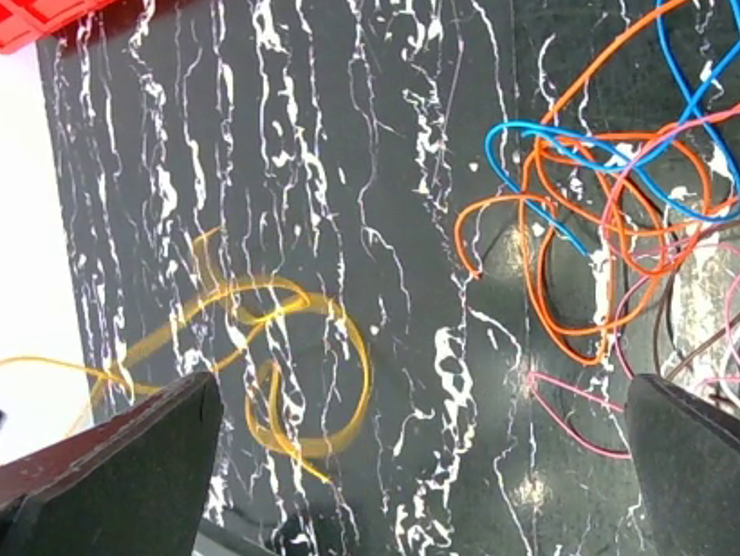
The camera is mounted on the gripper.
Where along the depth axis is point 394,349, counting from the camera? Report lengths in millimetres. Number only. 423
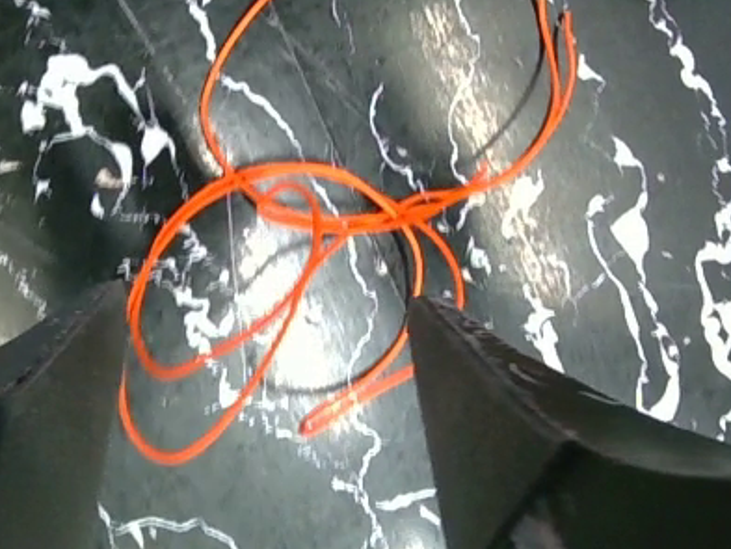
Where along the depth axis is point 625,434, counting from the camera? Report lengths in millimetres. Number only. 82
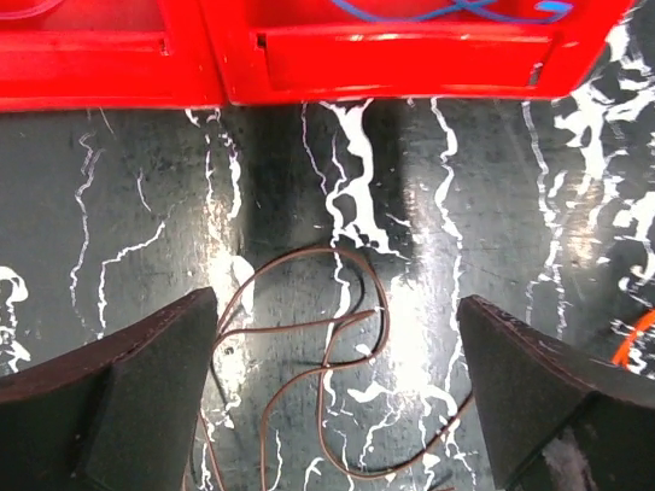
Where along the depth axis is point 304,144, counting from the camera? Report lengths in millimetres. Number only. 194
